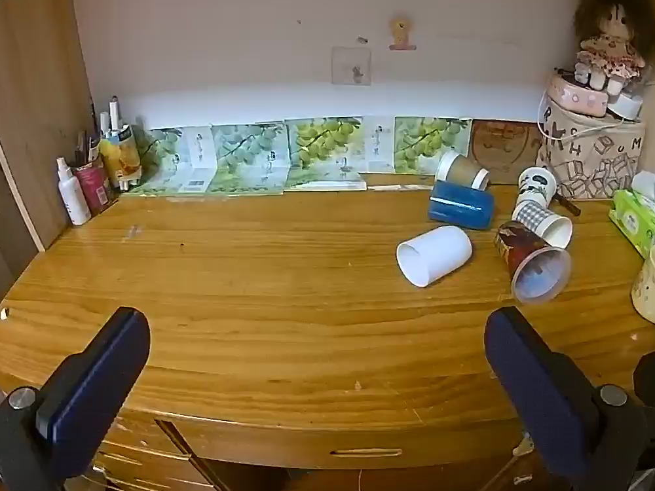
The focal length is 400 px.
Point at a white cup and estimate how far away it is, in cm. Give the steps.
Pixel: (437, 252)
Edges: (423, 233), (446, 274)
Size in pixels = √((446 − 423)² + (274 − 233)²) = 47 px
Real size ≈ 6.3 cm
Distance = focal length × real size ÷ size in pixels = 400 × 6.3 ÷ 47 = 53.6 cm
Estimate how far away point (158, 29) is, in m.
0.693
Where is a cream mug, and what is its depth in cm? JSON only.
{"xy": [652, 293], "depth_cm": 38.3}
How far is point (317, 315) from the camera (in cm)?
49.0
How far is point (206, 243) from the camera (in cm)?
62.6
